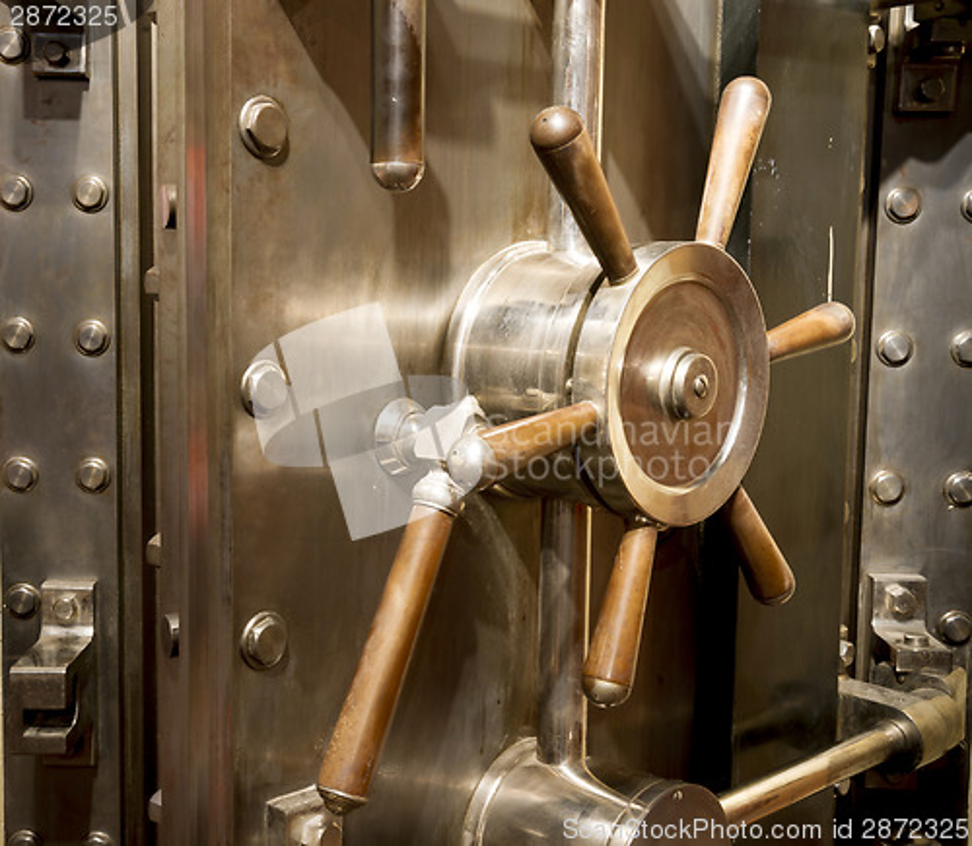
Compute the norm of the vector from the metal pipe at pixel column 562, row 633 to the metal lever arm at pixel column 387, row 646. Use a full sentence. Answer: Going straight from the metal pipe at pixel column 562, row 633 to the metal lever arm at pixel column 387, row 646 covers 25 cm.
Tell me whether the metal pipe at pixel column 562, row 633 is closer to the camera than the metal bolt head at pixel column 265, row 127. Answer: No.
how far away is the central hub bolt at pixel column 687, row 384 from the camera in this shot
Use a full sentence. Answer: The camera sees the central hub bolt at pixel column 687, row 384 at a depth of 111 cm.
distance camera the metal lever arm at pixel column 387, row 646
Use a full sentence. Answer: The metal lever arm at pixel column 387, row 646 is at a depth of 102 cm.
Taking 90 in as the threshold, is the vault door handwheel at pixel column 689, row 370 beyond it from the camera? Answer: No.
